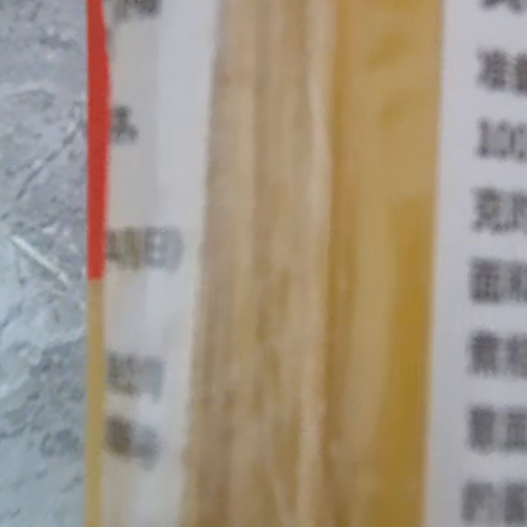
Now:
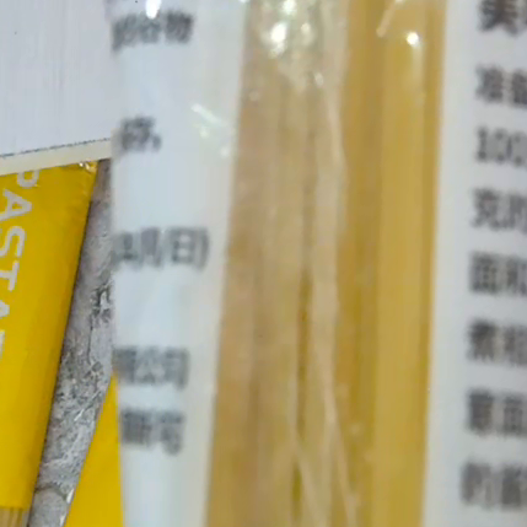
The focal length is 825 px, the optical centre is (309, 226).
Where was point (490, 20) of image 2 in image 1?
moved
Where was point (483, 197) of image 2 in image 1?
moved
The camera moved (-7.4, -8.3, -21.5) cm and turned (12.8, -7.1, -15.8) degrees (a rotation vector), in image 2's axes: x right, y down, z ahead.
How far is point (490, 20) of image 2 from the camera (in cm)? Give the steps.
Same point in image 1: it moved, so can't triangulate
Depth ≈ 6.3 cm
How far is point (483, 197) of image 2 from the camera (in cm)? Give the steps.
Same point in image 1: it moved, so can't triangulate
Depth ≈ 6.2 cm
